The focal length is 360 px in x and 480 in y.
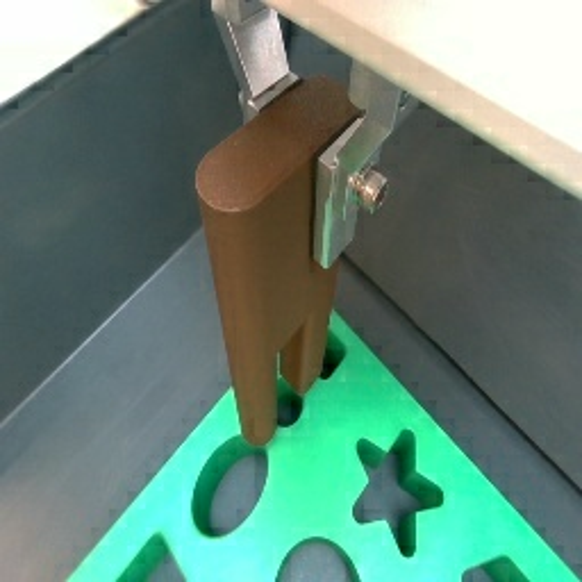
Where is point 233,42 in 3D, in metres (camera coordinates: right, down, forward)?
(-0.017, -0.061, 0.115)

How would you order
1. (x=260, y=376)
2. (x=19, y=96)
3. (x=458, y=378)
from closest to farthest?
(x=260, y=376) → (x=19, y=96) → (x=458, y=378)

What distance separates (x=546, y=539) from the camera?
248 millimetres

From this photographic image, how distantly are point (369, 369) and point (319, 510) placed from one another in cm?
7.9

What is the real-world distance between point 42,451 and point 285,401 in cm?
20.6

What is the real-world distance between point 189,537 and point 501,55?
0.234 metres

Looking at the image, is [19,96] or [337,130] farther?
[19,96]

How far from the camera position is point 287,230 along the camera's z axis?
0.394 ft

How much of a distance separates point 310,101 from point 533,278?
222 mm

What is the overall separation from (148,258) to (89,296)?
0.058 meters

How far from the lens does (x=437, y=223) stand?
0.289 m

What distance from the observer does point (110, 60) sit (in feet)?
0.859

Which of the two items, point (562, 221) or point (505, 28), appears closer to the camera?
point (505, 28)

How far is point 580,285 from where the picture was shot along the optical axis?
0.241 meters

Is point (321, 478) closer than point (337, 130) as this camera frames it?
No

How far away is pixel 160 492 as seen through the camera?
9.02 inches

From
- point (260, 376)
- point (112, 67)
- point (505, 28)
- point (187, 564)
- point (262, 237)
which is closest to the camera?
point (505, 28)

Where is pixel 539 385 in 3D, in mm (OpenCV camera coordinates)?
(189, 53, 260)

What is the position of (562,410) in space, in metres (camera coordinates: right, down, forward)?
(0.201, 0.065, 0.254)

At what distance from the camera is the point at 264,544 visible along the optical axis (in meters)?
0.214

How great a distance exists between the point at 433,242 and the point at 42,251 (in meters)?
0.315

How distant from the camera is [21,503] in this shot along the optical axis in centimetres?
27.7

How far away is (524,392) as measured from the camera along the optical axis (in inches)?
10.50
